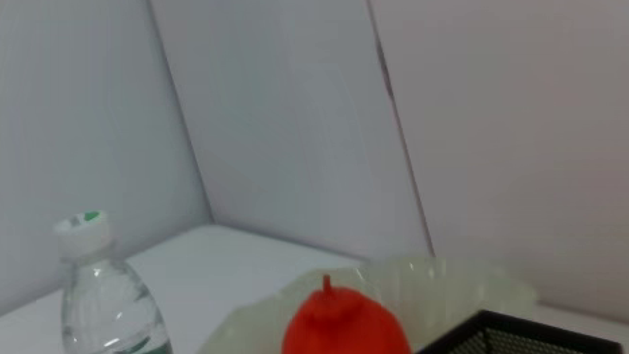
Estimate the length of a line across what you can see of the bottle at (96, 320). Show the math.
True span ≈ 5.5 cm
Opposite edges: (62, 330), (155, 304)
Apparent span = √((155 − 62)² + (330 − 304)²) = 97 px
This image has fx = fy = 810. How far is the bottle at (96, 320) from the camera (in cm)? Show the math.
Depth = focal length × true span ÷ apparent span = 810 × 5.5 ÷ 97 = 45.9 cm
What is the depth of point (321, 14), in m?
0.707
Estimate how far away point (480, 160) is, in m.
0.600
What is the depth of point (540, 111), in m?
0.541
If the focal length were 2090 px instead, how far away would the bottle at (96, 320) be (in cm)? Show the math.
Depth = focal length × true span ÷ apparent span = 2090 × 5.5 ÷ 97 = 118.5 cm
